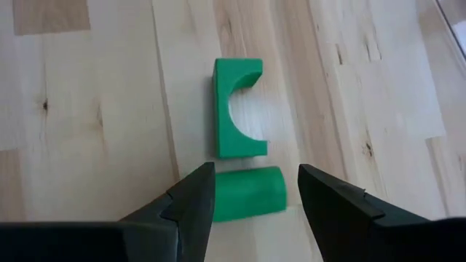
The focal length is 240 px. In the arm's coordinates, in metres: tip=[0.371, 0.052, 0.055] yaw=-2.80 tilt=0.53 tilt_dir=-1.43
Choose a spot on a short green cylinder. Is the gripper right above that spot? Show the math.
Short green cylinder: at (247, 192)
Spot straight below the gripper: (248, 171)
Offset right in the picture ≈ -0.001 m
Offset up in the picture ≈ -0.012 m
Picture right, in the arm's axes = (cos(yaw), sin(yaw)) = (cos(-2.80), sin(-2.80)) = (-0.942, -0.335)
Picture up, in the arm's axes = (-sin(yaw), cos(yaw)) = (0.335, -0.942)
Move = offset right × picture right + offset up × picture up = -0.001 × (-0.942, -0.335) + (-0.012) × (0.335, -0.942) = (-0.003, 0.012) m
New position = tip + move = (0.371, 0.052) + (-0.003, 0.012) = (0.368, 0.064) m
Distance to move = √((-0.003)² + 0.012²) = 0.012 m
Lined up (within 0.02 m)? 0.012 < 0.02, so yes
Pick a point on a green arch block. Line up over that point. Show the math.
Green arch block: at (223, 109)
Spot straight below the gripper: (248, 171)
Offset right in the picture ≈ -0.016 m
Offset up in the picture ≈ 0.035 m
Picture right, in the arm's axes = (cos(yaw), sin(yaw)) = (cos(-2.80), sin(-2.80)) = (-0.942, -0.335)
Picture up, in the arm's axes = (-sin(yaw), cos(yaw)) = (0.335, -0.942)
Move = offset right × picture right + offset up × picture up = -0.016 × (-0.942, -0.335) + 0.035 × (0.335, -0.942) = (0.027, -0.028) m
New position = tip + move = (0.371, 0.052) + (0.027, -0.028) = (0.398, 0.024) m
Distance to move = √(0.027² + (-0.028)²) = 0.039 m
Lined up to begin with (within 0.02 m)? 0.039 ≥ 0.02, so no
